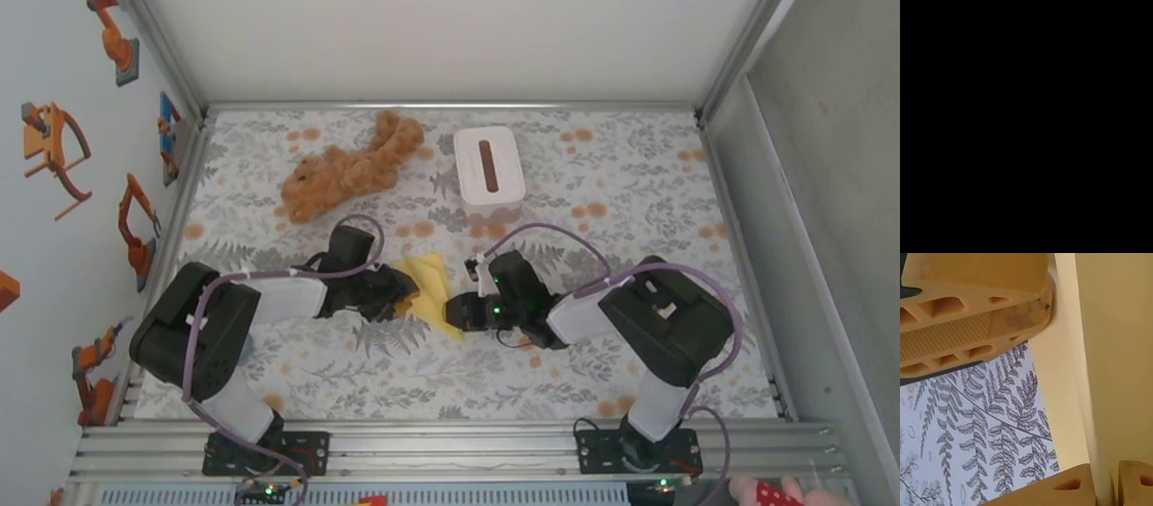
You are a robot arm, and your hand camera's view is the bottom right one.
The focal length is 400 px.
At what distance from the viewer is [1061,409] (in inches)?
5.30

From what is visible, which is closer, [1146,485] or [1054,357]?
[1146,485]

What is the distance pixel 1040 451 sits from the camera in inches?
5.65

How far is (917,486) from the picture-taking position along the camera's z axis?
0.233 meters

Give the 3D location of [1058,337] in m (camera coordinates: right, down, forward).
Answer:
(0.011, -0.014, 0.137)

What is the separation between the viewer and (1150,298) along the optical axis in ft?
0.308

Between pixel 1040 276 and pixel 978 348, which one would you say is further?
pixel 978 348

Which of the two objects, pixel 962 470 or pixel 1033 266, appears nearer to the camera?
pixel 1033 266

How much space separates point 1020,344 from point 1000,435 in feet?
0.121

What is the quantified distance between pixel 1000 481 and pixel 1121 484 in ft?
0.292

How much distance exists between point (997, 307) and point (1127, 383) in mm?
43

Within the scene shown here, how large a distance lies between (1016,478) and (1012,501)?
79 mm

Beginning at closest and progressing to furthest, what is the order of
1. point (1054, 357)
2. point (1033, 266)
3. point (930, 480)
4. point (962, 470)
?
point (1033, 266)
point (1054, 357)
point (962, 470)
point (930, 480)

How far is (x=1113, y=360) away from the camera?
9.8 cm

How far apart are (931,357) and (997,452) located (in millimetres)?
48

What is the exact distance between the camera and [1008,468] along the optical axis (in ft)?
0.525

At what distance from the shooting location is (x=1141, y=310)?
95mm

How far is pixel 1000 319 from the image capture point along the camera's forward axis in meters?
0.140

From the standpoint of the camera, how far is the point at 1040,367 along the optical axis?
0.144 metres

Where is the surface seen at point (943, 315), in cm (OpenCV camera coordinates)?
(-2.2, -1.7, 11.3)

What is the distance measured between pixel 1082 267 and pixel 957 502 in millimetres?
132

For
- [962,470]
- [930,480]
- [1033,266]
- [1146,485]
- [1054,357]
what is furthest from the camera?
[930,480]

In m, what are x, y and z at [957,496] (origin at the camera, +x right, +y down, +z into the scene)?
(-0.029, 0.051, 0.194)
